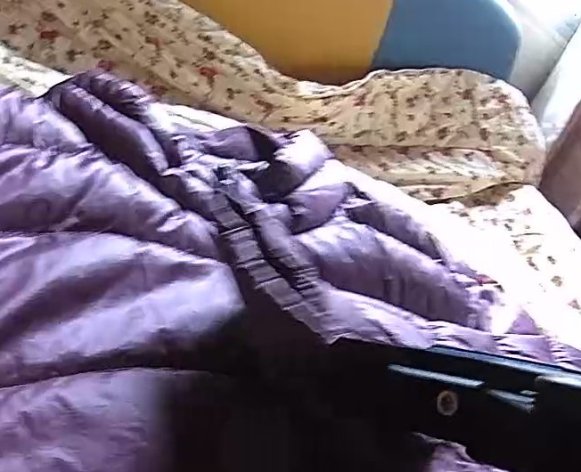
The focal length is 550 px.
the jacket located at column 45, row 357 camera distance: 5.7 in
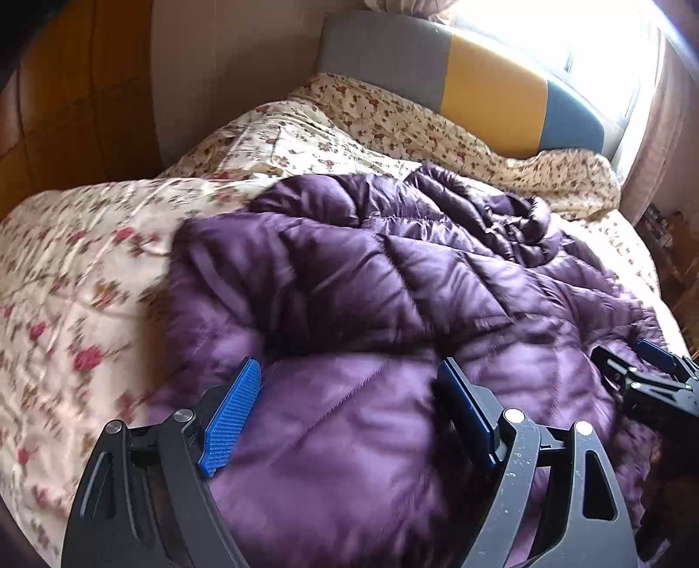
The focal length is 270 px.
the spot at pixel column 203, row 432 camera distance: 2.5 in
